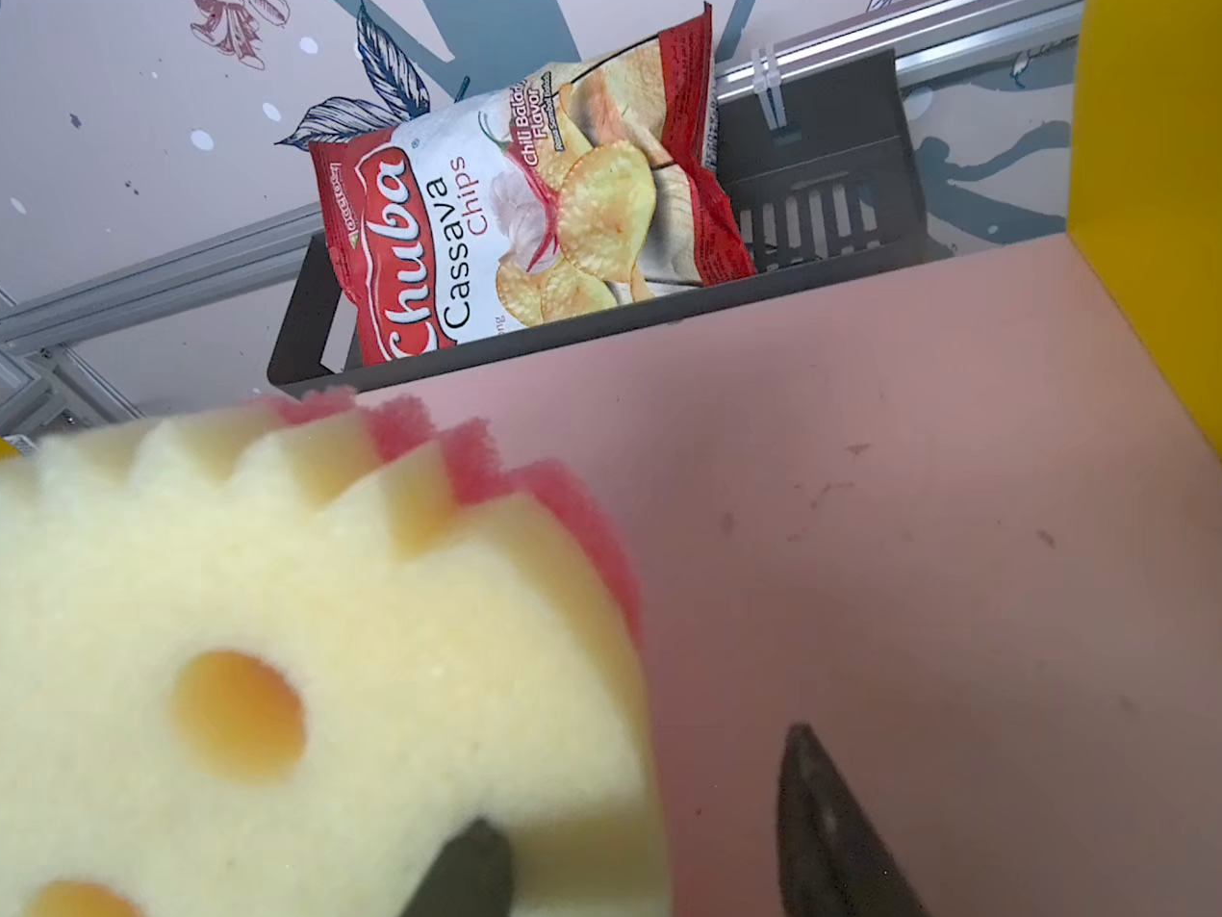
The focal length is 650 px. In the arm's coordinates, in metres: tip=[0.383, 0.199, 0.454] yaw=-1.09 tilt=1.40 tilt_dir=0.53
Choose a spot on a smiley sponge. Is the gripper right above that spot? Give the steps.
Smiley sponge: at (249, 642)
Where the gripper would land: (718, 857)
Error right in the image ≈ -0.036 m
Error up in the image ≈ 0.000 m
Image right, in the arm's axes = (cos(yaw), sin(yaw)) = (cos(-1.09), sin(-1.09)) = (0.462, -0.887)
Image up, in the arm's axes = (-sin(yaw), cos(yaw)) = (0.887, 0.462)
Move = error right · image right + error up · image up = -0.036 · (0.462, -0.887) + 0.000 · (0.887, 0.462) = (-0.017, 0.032) m
New position = tip + move = (0.383, 0.199) + (-0.017, 0.032) = (0.366, 0.231) m
Distance to move = √((-0.017)² + 0.032²) = 0.036 m
Lined up (within 0.02 m)? 0.036 ≥ 0.02, so no
